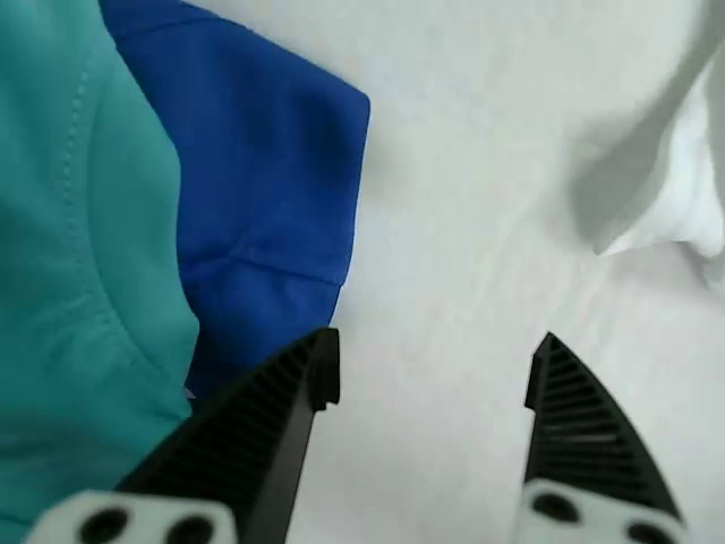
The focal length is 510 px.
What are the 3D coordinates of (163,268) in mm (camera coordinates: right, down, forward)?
(-52, -1, 136)

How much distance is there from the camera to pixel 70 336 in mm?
125

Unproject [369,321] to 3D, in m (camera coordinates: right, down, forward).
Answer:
(0.003, 0.018, 0.186)

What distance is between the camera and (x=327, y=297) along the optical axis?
0.174 meters

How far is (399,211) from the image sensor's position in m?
0.171

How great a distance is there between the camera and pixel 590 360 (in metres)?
0.186

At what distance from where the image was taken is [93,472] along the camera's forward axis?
0.132m

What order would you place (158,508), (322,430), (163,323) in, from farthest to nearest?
1. (322,430)
2. (163,323)
3. (158,508)

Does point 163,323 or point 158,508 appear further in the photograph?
point 163,323

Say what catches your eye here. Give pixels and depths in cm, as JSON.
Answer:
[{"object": "blue shirt", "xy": [262, 193], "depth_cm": 15.6}]

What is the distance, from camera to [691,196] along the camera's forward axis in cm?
15.6

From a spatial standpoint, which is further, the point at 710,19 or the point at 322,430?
the point at 322,430

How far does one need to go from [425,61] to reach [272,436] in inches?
4.55

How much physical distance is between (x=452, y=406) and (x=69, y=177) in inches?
5.80

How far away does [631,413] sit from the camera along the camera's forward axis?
19.3 cm

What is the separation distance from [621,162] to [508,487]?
13.1 cm

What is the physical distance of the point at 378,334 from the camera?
0.188 metres

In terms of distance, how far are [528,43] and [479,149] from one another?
32 mm
